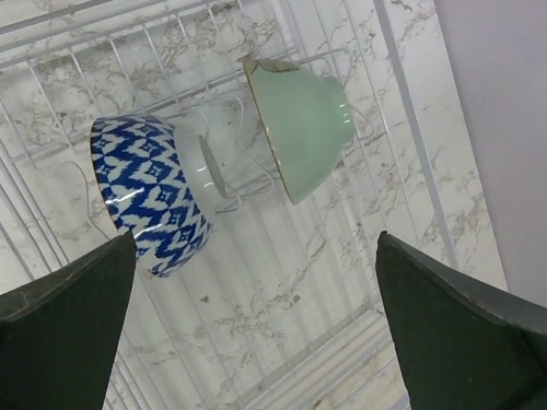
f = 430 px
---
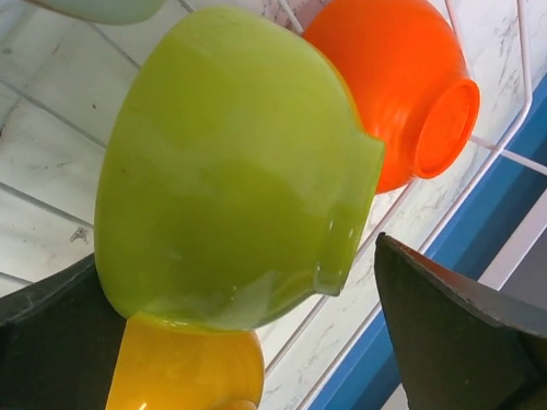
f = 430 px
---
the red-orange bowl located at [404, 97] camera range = 18cm
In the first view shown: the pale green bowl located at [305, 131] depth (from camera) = 30cm
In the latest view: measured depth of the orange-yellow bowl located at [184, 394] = 18cm
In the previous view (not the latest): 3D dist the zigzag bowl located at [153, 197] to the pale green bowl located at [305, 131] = 12cm
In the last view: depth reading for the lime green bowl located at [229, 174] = 9cm
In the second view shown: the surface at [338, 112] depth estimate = 11cm
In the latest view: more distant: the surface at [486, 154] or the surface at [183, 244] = the surface at [486, 154]
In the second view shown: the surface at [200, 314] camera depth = 10cm
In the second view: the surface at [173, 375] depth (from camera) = 18cm
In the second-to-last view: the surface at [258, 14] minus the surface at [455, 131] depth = -15cm
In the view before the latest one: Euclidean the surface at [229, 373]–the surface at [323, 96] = 28cm
